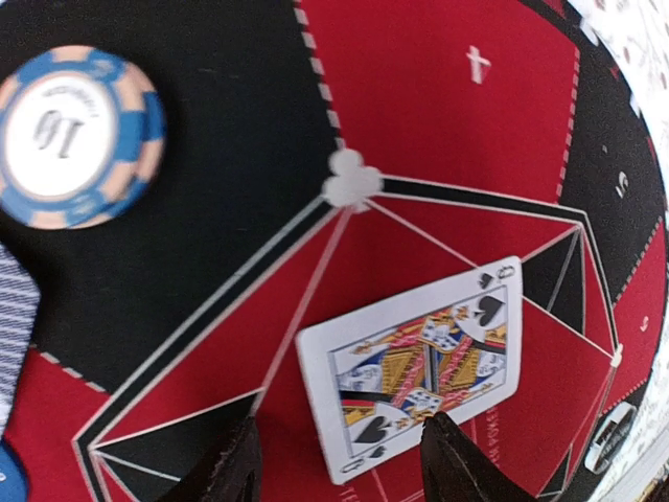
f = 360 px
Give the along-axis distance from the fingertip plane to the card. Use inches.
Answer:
0.9in
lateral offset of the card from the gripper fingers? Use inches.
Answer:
1.1in right
